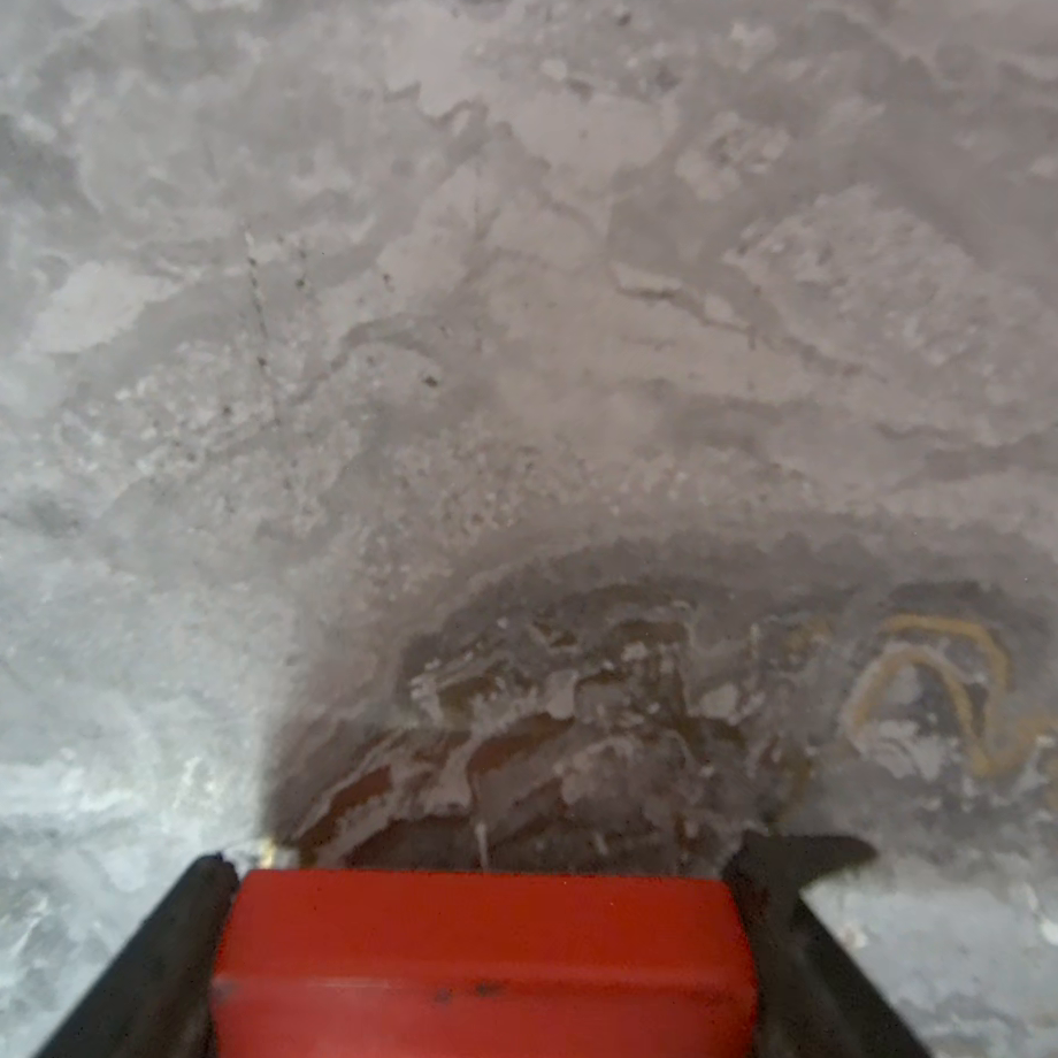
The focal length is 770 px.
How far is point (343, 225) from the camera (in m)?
0.090
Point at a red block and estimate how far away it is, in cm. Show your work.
Pixel: (441, 1016)
Edges: (215, 1016), (752, 1016)
Size in pixels = 752 - 215 = 537 px
Real size ≈ 5.7 cm
Depth = focal length * real size / size in pixels = 770 * 5.7 / 537 = 8.2 cm
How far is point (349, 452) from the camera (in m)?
0.095
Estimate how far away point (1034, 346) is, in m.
0.087
